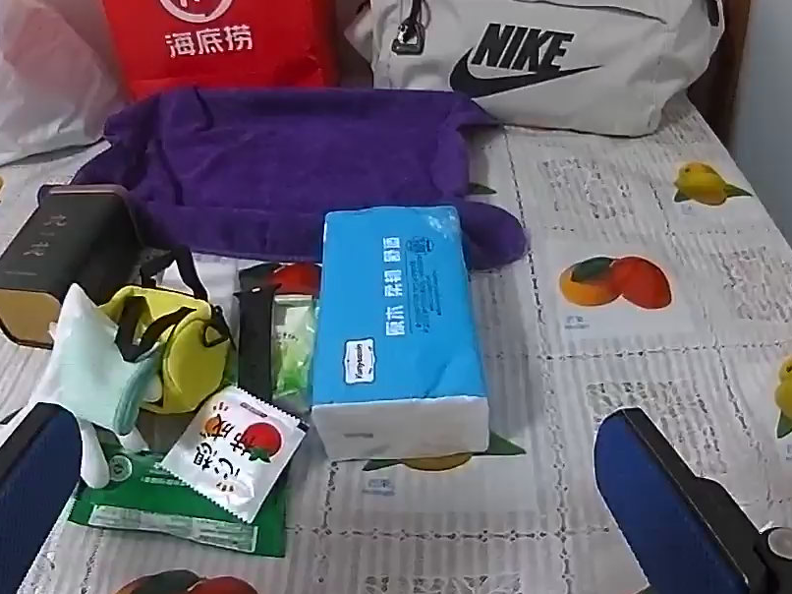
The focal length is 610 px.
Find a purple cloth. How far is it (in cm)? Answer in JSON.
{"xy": [225, 173], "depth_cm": 54.9}
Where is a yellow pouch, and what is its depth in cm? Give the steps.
Position in the image: (192, 332)
Opposite edges: (123, 354), (222, 314)
Apparent size = √((222 − 123)² + (354 − 314)²) = 107 px
Real size ≈ 6.1 cm
Depth = focal length × real size ÷ apparent size = 610 × 6.1 ÷ 107 = 34.8 cm
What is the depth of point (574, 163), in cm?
51.1
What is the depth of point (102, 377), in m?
0.302
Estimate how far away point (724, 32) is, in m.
0.616
